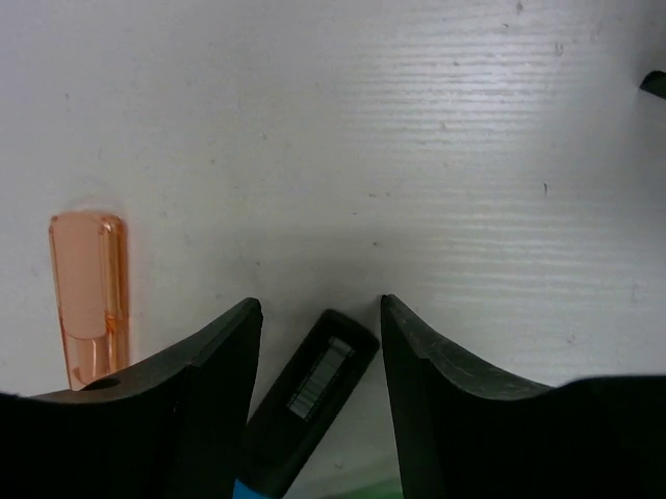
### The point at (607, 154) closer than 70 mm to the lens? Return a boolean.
false

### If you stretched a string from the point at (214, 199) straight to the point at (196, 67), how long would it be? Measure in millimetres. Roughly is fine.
47 mm

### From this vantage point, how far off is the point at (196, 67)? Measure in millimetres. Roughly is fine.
145 mm

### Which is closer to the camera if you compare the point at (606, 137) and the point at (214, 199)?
the point at (606, 137)

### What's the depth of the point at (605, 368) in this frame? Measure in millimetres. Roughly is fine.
139 mm

